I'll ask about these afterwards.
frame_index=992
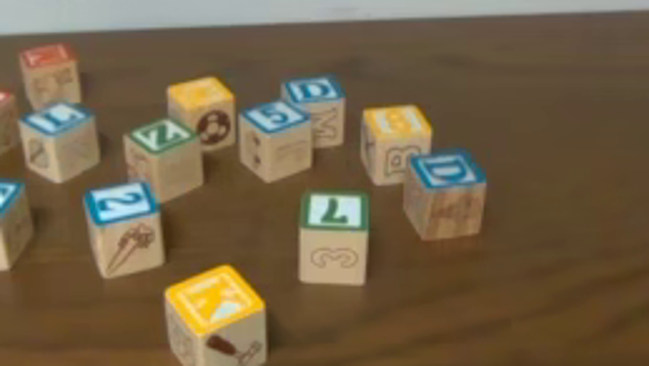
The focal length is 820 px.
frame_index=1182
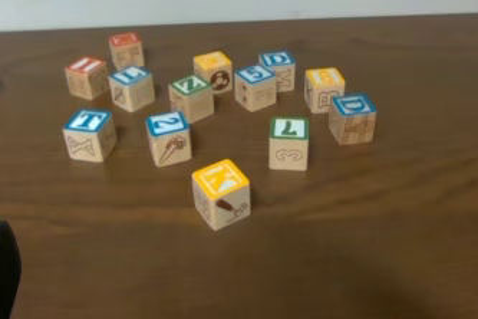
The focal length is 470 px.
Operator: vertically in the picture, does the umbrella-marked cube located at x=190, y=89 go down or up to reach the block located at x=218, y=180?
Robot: Down
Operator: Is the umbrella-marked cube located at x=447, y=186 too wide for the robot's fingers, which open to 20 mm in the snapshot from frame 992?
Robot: Yes
